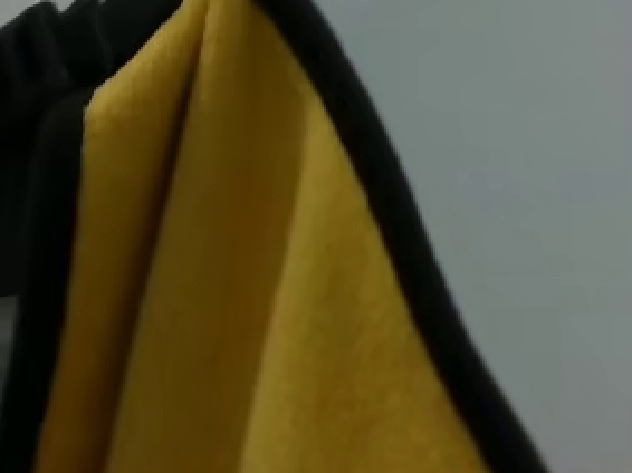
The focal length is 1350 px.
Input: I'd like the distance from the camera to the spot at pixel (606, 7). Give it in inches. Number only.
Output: 34.5
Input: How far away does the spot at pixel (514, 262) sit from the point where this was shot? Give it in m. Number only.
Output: 0.820
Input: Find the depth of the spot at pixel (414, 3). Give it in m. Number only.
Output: 0.826
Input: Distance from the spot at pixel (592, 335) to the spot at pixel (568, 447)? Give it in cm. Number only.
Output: 7.2
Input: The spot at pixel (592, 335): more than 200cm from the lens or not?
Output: no
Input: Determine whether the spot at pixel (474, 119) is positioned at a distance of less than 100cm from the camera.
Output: yes
